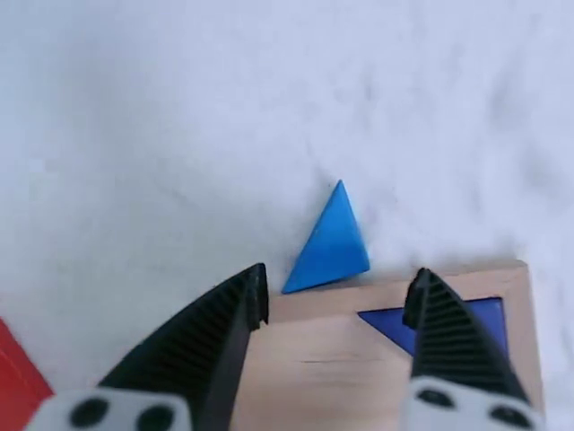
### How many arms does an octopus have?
Eight

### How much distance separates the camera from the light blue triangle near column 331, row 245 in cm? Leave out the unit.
14.2

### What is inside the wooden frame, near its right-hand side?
A dark blue triangular piece is inside the frame.

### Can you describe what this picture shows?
A gripper with two black fingers is above a pale surface with a wooden tray and some coloured pieces on it.

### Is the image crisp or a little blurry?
A little blurry

